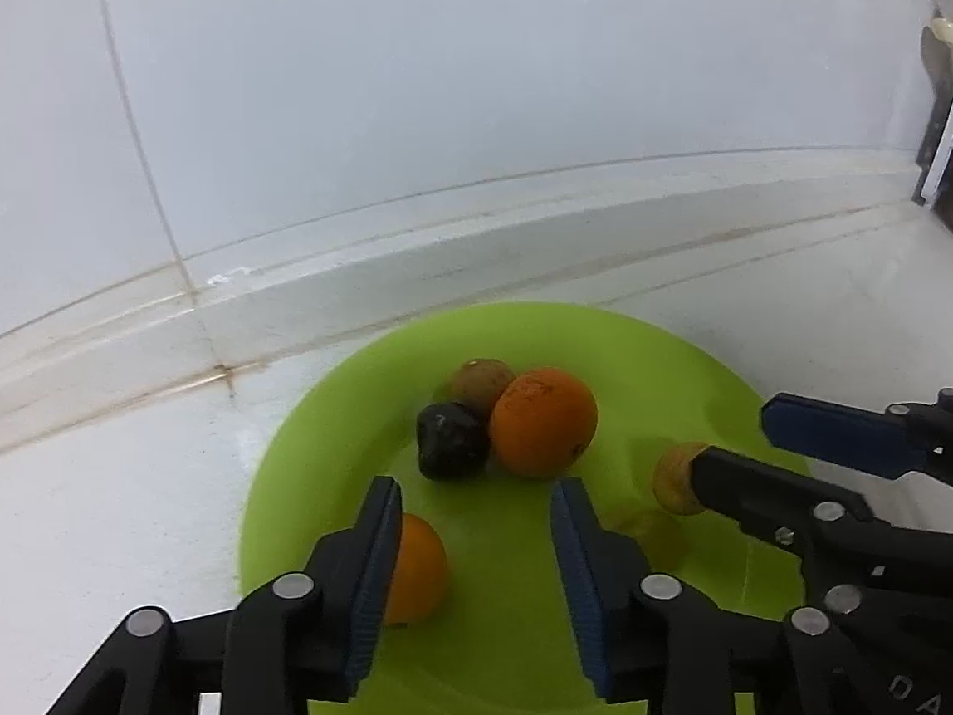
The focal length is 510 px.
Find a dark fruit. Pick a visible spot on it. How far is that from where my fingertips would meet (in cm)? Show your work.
Where the fingertips would meet: at (476, 494), depth ~ 13.1 cm
Dark fruit: at (452, 444), depth ~ 18.2 cm
Ahead = object depth - fingertip depth = 18.2 - 13.1 = 5.1 cm
Right of the fingertips ~ -0.9 cm
Down from the fingertips ~ -0.5 cm
Straight-line distance = sqrt(ahead**2 + right**2 + down**2) = sqrt(5.1**2 + (-0.9)**2 + (-0.5)**2) = 5.2 cm
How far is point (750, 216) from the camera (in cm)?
32.5
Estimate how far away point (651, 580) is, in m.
0.079
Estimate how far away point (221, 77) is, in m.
0.162
